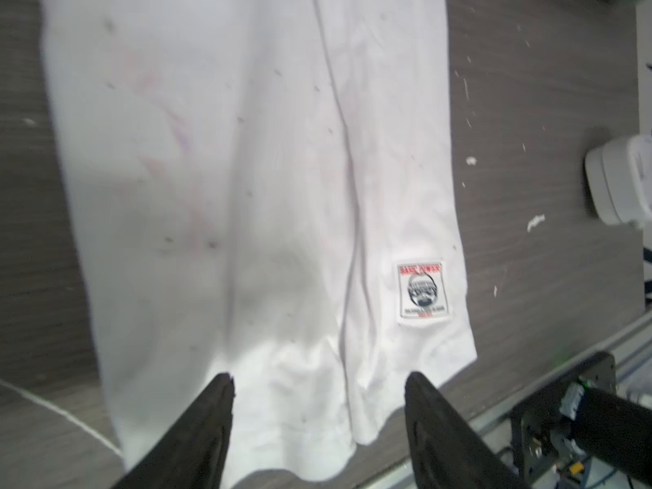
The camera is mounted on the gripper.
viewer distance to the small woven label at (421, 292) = 21.5 cm
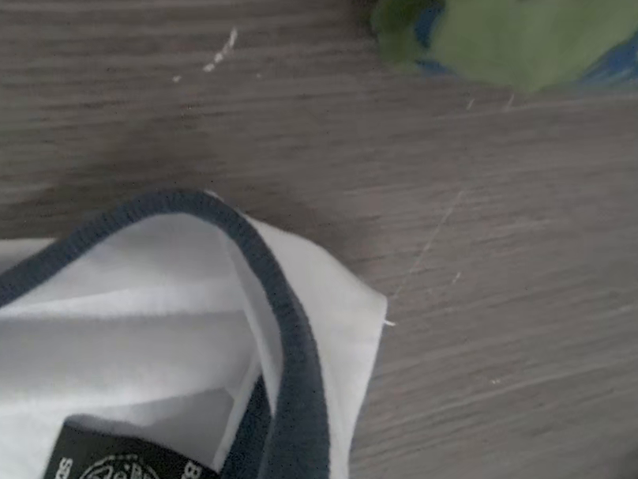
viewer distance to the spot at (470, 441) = 19.2 cm
